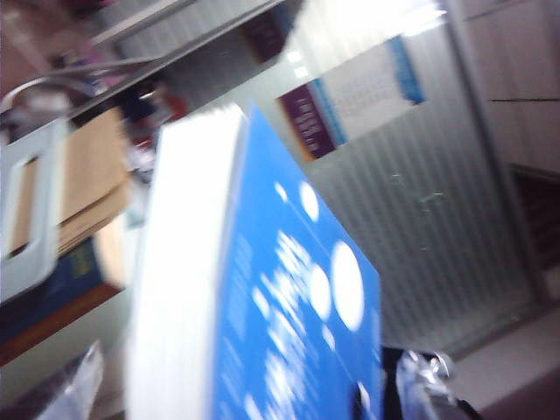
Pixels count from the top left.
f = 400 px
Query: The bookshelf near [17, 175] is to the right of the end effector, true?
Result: no
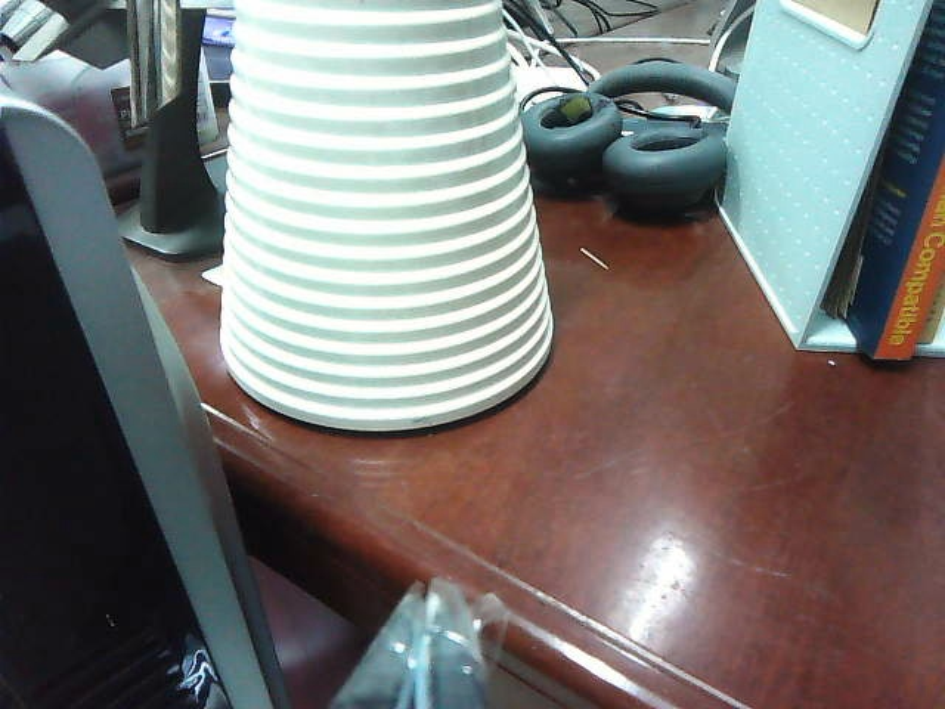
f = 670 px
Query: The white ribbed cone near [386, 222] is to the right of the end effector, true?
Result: no
